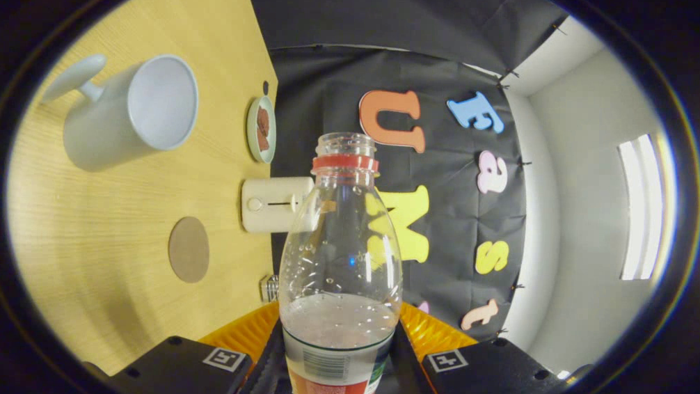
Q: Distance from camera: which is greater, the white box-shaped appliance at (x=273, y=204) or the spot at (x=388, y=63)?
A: the spot at (x=388, y=63)
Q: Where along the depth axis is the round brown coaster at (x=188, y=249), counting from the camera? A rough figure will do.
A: about 241 mm
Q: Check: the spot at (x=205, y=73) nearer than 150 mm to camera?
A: no
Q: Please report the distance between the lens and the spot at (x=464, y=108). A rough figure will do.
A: about 1035 mm
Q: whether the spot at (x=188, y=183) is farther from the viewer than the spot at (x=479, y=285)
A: no
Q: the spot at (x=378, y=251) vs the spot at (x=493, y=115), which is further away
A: the spot at (x=493, y=115)
